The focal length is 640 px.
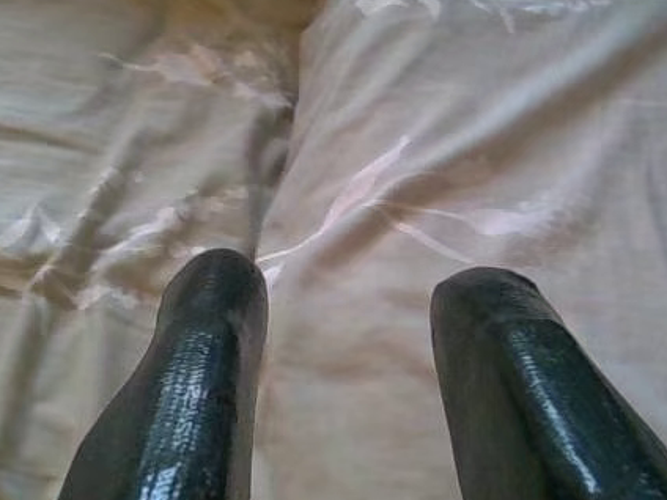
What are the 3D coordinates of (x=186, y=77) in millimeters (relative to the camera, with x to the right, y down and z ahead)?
(-112, -131, 485)

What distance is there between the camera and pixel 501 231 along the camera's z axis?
32.6cm

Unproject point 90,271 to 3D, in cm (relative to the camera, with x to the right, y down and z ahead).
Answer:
(-14.4, 1.3, 37.3)

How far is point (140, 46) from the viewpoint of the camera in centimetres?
49.3

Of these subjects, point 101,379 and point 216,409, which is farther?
point 101,379

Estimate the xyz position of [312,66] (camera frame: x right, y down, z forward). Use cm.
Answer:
(-1.5, -12.9, 45.1)

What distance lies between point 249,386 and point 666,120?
0.402 meters

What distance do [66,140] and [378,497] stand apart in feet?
1.049

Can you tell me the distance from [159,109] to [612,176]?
0.999 feet

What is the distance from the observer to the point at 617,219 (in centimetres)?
34.4

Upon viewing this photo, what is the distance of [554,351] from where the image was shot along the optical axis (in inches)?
2.91

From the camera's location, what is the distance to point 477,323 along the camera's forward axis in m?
0.085

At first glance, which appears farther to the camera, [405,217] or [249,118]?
[249,118]

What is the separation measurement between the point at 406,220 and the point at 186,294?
244mm

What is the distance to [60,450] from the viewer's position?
313 mm

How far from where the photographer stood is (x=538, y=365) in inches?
2.82

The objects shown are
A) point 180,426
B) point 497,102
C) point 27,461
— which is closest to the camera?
point 180,426

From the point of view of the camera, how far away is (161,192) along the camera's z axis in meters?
0.416

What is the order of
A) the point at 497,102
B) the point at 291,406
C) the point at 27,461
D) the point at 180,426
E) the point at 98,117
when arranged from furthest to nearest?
the point at 98,117
the point at 497,102
the point at 27,461
the point at 291,406
the point at 180,426

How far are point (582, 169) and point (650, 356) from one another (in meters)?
0.118

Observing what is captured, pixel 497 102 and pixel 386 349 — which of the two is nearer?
pixel 386 349

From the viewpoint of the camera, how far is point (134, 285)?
375 millimetres

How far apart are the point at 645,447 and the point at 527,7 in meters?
0.454
